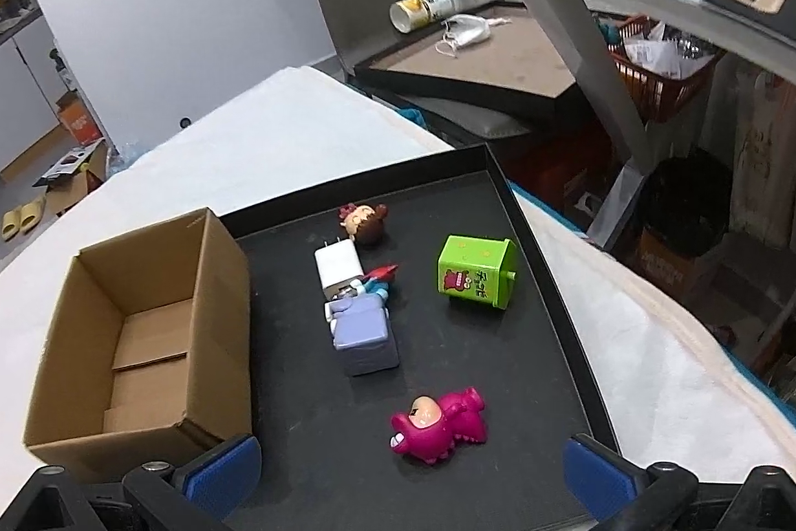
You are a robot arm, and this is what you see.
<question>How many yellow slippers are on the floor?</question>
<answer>Two</answer>
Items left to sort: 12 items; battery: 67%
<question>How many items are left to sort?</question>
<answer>12 items</answer>
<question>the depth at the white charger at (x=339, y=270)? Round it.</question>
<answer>41cm.</answer>
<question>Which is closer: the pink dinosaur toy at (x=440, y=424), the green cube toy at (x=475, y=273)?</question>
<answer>The pink dinosaur toy.</answer>
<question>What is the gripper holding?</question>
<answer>The gripper isn't holding anything.</answer>
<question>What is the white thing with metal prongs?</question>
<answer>It is a plug-in charger.</answer>
